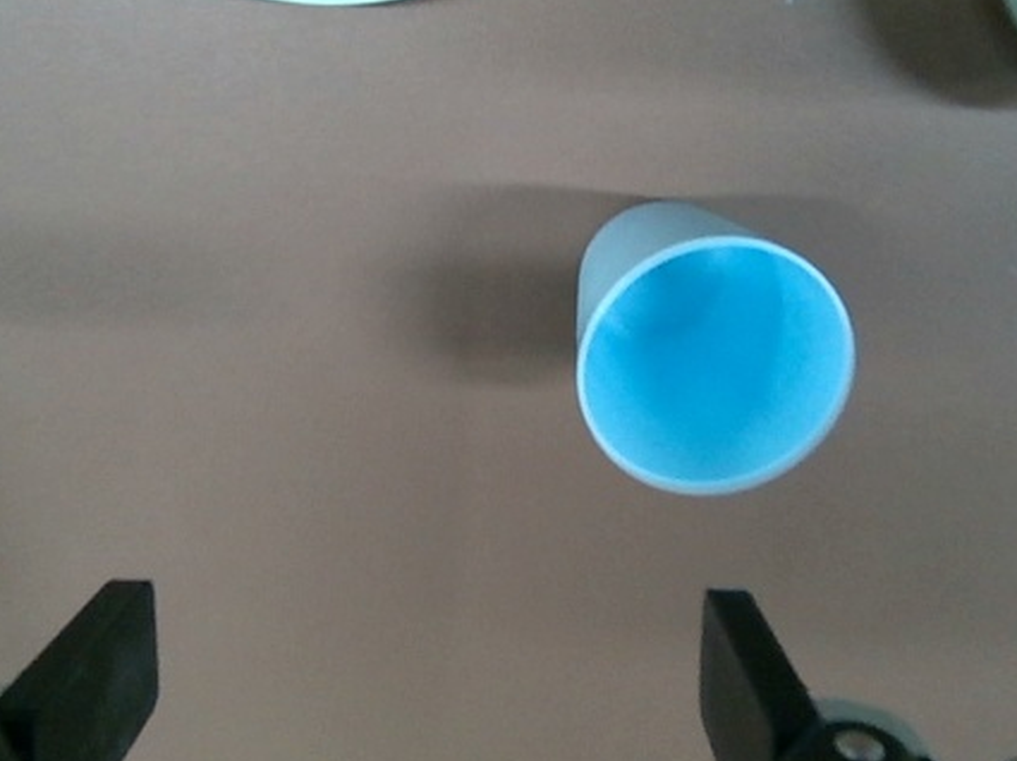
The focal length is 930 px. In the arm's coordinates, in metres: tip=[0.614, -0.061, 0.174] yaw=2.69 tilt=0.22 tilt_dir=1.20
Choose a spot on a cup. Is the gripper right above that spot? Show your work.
Cup: pixel (711, 336)
Going straight down, the gripper lands at: (449, 310)
Offset right in the picture ≈ 0.092 m
Offset up in the picture ≈ -0.007 m
Picture right, in the arm's axes = (cos(yaw), sin(yaw)) = (cos(2.69), sin(2.69)) = (-0.900, 0.436)
Picture up, in the arm's axes = (-sin(yaw), cos(yaw)) = (-0.436, -0.900)
Move = offset right × picture right + offset up × picture up = 0.092 × (-0.900, 0.436) + (-0.007) × (-0.436, -0.900) = (-0.080, 0.046) m
Target = tip + move = (0.614, -0.061) + (-0.080, 0.046) = (0.534, -0.015) m
Distance to move = √((-0.080)² + 0.046²) = 0.092 m
Lined up (within 0.02 m)? 0.092 ≥ 0.02, so no
